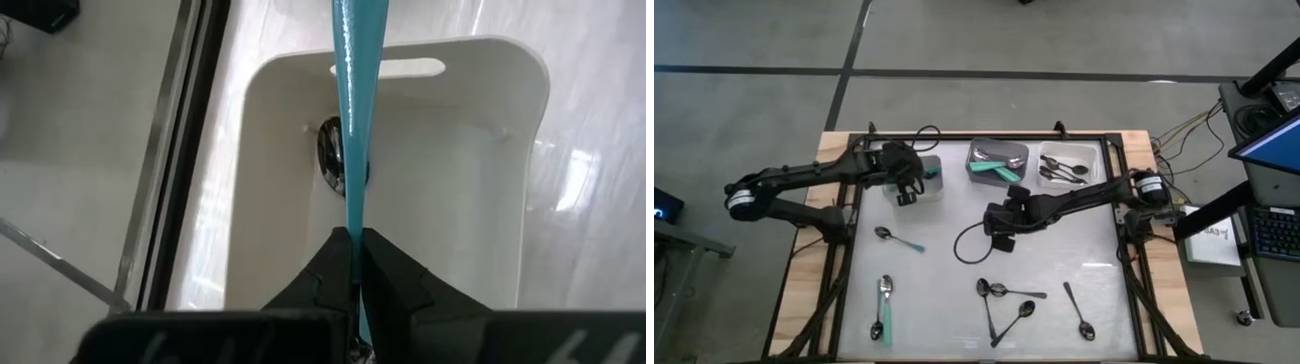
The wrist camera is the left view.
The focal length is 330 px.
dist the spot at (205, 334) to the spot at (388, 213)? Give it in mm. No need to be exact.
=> The distance from the spot at (205, 334) to the spot at (388, 213) is 194 mm.
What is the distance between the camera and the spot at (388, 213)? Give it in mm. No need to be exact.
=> The camera is separated from the spot at (388, 213) by 220 mm.
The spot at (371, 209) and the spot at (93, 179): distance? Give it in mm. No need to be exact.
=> As the crow flies, the spot at (371, 209) to the spot at (93, 179) is 1891 mm.
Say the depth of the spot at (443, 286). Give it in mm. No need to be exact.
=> The camera sees the spot at (443, 286) at a depth of 67 mm.
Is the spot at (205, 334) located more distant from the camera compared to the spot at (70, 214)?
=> nope
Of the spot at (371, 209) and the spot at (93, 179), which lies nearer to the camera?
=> Checking the spot at (371, 209) against the spot at (93, 179), the one with less depth is the spot at (371, 209).
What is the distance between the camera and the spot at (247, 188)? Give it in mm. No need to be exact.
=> Along the camera's viewing axis, the spot at (247, 188) is 187 mm out.
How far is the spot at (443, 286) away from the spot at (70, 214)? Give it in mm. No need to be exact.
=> As the crow flies, the spot at (443, 286) to the spot at (70, 214) is 2176 mm.
